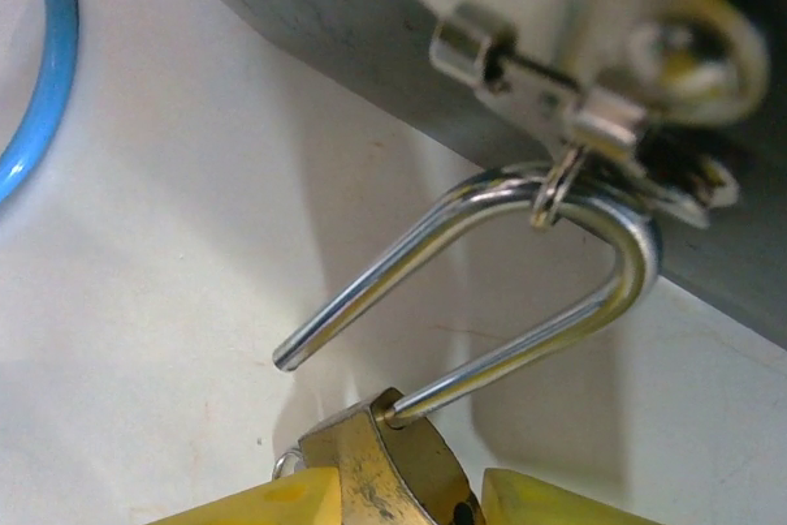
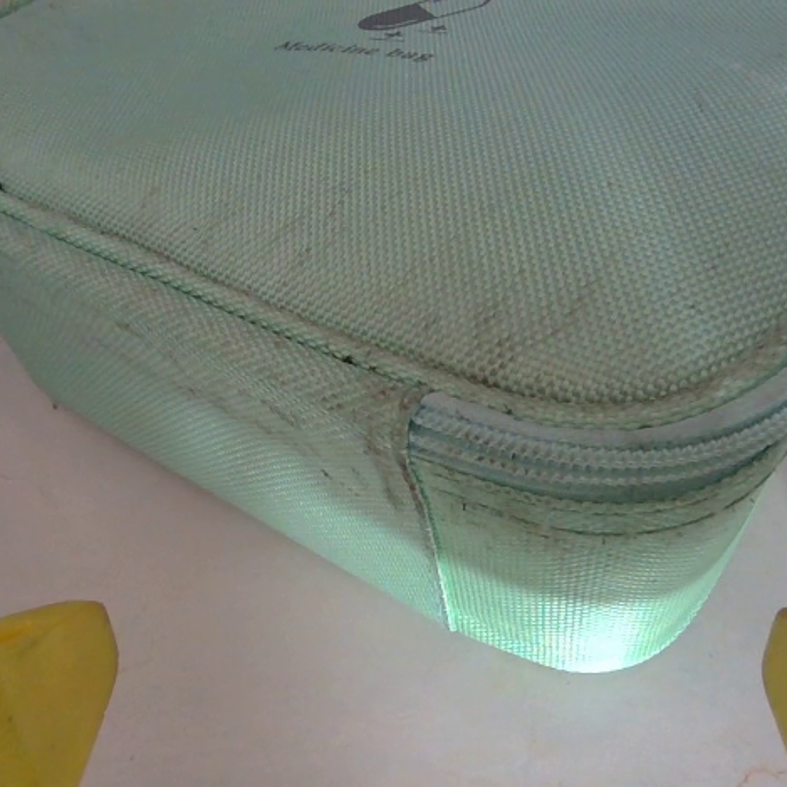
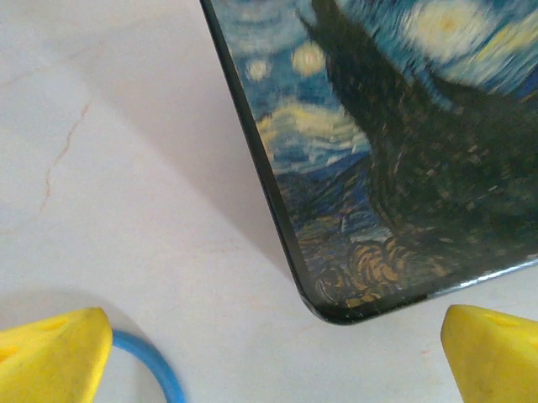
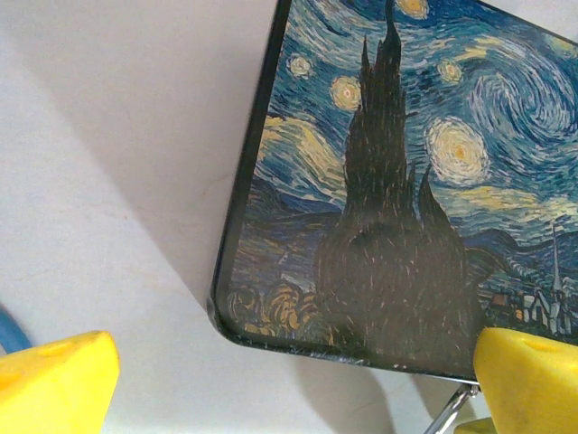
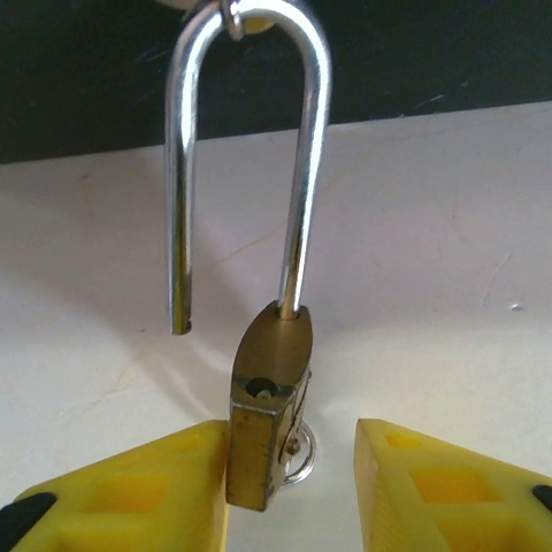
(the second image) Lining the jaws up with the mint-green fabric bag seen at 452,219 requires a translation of 0 centimeters to the right and 5 centimeters up.
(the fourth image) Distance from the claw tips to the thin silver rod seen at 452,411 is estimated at 16 centimeters.
